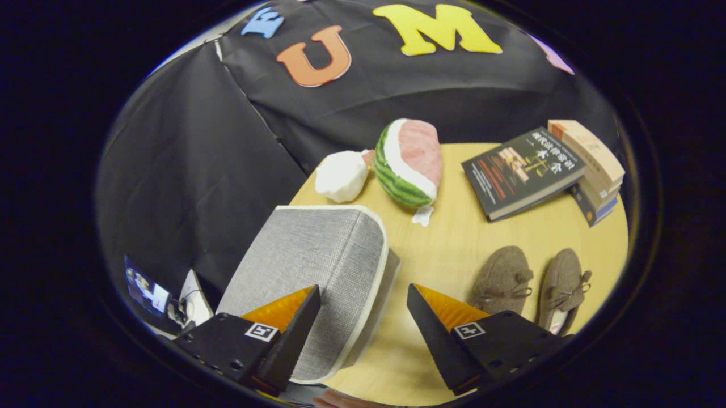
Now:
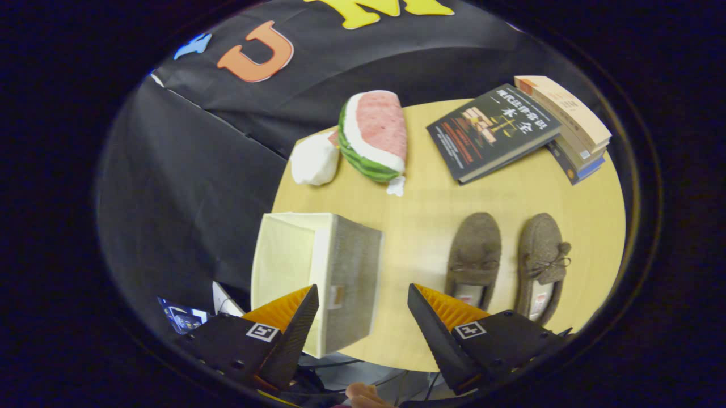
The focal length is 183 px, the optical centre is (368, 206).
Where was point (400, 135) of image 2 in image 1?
[438, 164]
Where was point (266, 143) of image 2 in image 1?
[293, 153]
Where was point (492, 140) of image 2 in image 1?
[525, 179]
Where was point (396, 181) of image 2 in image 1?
[423, 210]
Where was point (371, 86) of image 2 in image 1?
[413, 117]
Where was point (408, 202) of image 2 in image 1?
[432, 233]
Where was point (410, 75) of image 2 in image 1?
[451, 113]
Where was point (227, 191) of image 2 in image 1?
[239, 188]
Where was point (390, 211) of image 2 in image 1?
[412, 239]
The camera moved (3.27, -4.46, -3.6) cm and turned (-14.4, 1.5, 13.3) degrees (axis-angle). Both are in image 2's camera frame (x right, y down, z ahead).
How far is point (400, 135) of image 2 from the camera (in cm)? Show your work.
Match in image 1: (438, 164)
Lens distortion: too large to triangulate
Depth ≈ 35.4 cm
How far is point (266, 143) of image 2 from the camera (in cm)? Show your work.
Match in image 1: (293, 153)
Lens distortion: too large to triangulate
Depth ≈ 84.6 cm
